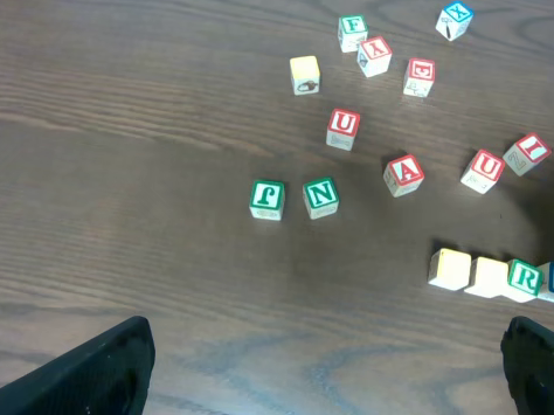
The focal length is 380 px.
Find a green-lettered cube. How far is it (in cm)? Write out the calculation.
Pixel: (269, 194)
Opposite edges: (264, 219), (270, 182)
Span in pixels = √((270 − 264)² + (219 − 182)²) = 37 px
Physical span ≈ 3.8 cm
Distance = focal length × physical span ÷ span in pixels = 380 × 3.8 ÷ 37 = 39.0 cm
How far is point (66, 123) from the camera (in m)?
0.427
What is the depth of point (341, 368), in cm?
34.7
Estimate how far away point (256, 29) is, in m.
0.491
